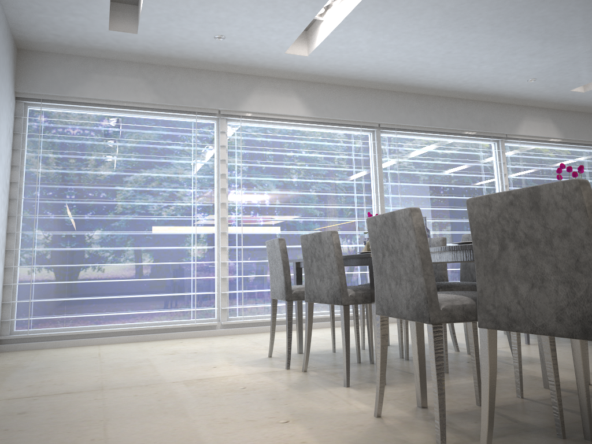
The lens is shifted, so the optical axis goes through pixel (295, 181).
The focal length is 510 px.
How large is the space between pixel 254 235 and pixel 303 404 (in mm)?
2929

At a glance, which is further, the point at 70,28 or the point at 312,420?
the point at 70,28

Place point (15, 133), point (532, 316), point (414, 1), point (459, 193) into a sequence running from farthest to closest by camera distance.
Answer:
point (459, 193) → point (15, 133) → point (414, 1) → point (532, 316)

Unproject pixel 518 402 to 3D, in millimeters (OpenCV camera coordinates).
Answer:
(915, 906, 2097)

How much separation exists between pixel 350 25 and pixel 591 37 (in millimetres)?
2187

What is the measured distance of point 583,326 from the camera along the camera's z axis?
121 centimetres

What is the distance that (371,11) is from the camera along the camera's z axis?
393cm

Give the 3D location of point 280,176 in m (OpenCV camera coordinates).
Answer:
(-0.16, -0.05, 5.23)

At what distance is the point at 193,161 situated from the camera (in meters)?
4.93

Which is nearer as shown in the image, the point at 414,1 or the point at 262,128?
the point at 414,1

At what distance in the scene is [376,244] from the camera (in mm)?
1967

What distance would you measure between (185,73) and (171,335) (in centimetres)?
241

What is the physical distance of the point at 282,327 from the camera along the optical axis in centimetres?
480

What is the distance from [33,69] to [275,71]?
217 cm

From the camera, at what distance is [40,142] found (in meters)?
4.47

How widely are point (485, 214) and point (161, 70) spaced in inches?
156

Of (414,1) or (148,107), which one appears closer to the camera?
(414,1)

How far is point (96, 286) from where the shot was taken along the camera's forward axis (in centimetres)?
444

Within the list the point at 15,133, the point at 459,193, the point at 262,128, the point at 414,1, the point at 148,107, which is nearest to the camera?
the point at 414,1

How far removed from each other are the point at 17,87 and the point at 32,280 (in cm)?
164

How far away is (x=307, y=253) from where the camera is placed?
2875 mm

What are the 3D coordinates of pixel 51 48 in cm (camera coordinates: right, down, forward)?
(-210, -115, 439)

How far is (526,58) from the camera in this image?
491cm
